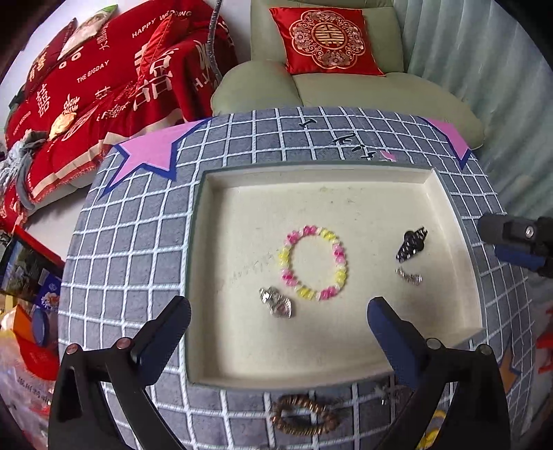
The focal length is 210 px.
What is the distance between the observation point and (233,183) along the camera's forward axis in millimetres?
237

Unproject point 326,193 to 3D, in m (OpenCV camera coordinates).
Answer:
(0.053, -0.049, 0.234)

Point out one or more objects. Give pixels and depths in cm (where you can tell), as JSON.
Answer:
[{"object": "brown beaded bracelet", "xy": [304, 415]}, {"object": "shallow cream square tray", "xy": [346, 175], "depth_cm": 23.2}, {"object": "grey grid-patterned mat", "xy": [138, 222], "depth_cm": 23.2}, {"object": "pink-and-yellow beaded bracelet", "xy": [315, 263]}]

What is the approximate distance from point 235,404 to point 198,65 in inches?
32.74

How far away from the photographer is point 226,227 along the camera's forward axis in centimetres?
21.8

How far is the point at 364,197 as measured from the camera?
23.1 centimetres

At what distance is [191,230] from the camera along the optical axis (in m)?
0.185

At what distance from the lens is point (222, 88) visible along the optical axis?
0.480m

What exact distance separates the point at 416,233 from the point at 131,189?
1.210 ft

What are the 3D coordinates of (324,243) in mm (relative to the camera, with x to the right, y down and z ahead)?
(44, 6, 207)

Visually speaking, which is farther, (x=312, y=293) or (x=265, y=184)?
(x=265, y=184)

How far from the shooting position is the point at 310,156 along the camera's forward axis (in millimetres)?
264

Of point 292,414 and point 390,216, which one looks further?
point 390,216

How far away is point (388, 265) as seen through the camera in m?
0.194

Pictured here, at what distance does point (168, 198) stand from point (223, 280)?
135 millimetres

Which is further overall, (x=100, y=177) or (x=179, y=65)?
(x=179, y=65)

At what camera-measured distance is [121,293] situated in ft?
0.625

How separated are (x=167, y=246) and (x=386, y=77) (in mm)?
971
